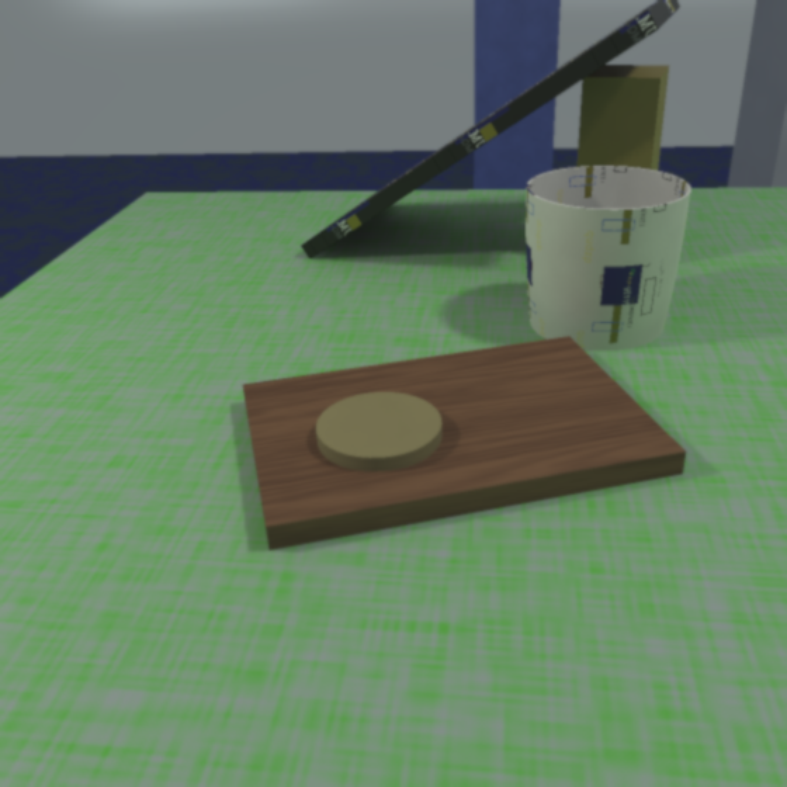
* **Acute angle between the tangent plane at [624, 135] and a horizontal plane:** 90°
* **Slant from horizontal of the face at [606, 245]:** 89°
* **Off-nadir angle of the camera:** 61°
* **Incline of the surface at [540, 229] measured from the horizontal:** 88°
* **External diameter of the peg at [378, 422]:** 1.9in
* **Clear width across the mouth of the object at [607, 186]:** 2.9in
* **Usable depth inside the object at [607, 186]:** 2.6in
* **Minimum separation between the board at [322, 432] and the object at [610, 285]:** 0.3in
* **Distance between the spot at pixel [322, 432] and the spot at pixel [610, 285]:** 6.2in
